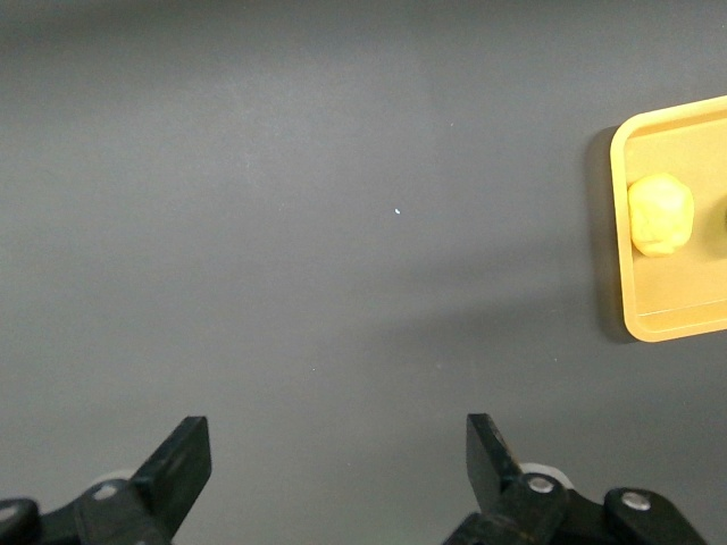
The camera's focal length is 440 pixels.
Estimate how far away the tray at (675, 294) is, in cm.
49.9
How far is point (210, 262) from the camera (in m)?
0.535
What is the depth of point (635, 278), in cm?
52.5
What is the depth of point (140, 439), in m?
0.586
